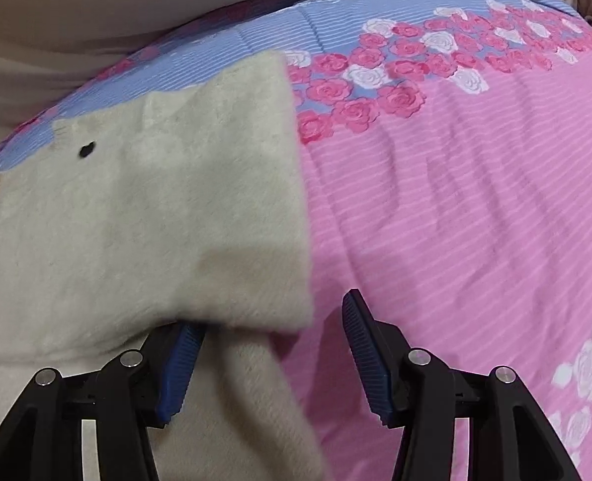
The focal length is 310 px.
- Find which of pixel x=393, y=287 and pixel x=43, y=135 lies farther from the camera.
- Looks like pixel x=43, y=135.
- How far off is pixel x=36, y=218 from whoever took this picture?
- Looks like 19 cm.
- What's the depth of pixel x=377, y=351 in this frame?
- Somewhere near 8 cm.
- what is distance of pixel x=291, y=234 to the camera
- That's 12 cm.
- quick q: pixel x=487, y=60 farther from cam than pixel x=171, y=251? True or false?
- True
